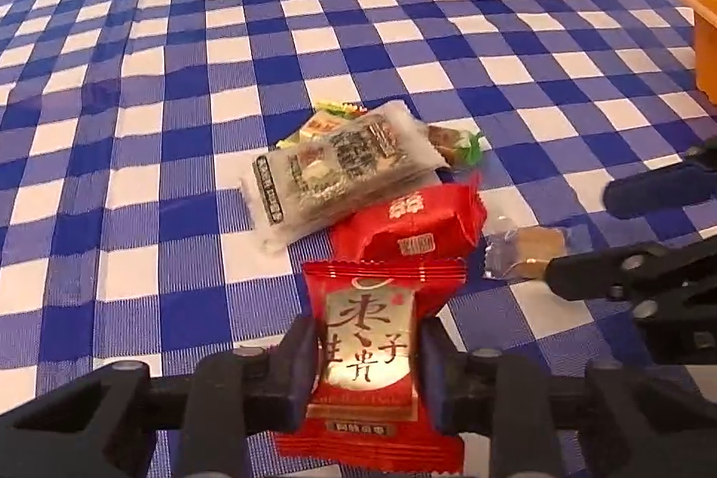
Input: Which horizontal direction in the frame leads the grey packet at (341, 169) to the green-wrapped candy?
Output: right
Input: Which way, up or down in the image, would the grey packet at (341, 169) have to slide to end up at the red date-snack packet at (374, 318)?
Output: down
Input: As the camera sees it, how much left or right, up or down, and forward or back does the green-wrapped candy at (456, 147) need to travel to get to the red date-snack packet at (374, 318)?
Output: left 41 mm, down 56 mm, back 121 mm
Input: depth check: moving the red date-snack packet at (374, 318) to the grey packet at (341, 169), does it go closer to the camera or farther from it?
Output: farther
